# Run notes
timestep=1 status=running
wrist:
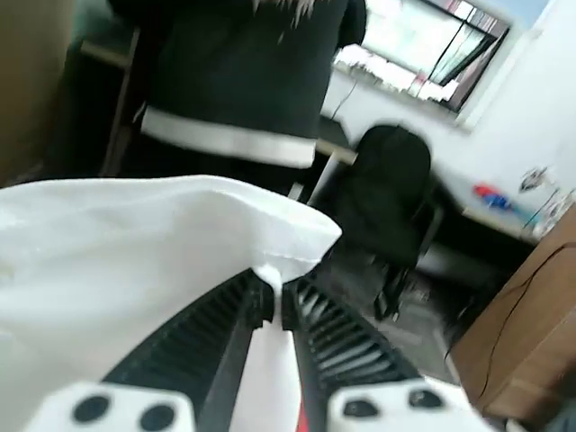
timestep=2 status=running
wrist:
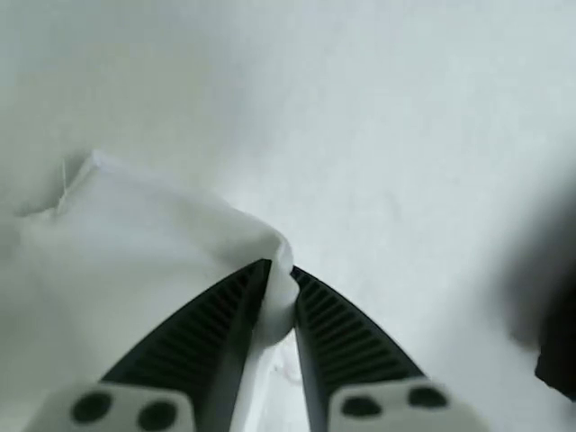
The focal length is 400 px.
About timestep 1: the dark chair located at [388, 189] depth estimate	2.01 m.
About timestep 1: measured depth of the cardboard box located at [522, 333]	1.70 m.
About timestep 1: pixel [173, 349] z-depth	0.09 m.
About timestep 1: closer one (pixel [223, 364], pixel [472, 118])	Pixel [223, 364].
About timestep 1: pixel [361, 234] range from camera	1.95 m.
